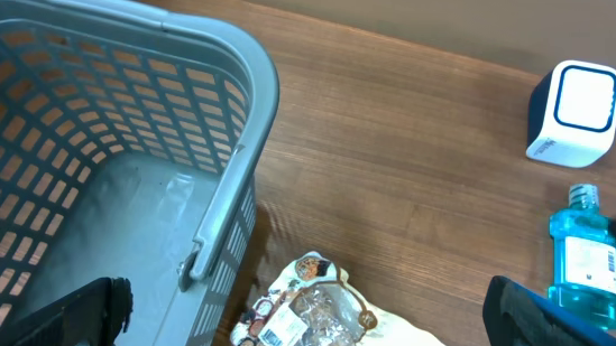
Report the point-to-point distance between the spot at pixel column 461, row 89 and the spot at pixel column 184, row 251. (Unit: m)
0.482
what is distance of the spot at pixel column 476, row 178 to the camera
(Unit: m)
0.520
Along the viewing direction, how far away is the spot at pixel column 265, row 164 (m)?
0.530
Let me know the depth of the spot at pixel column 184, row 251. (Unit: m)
0.460
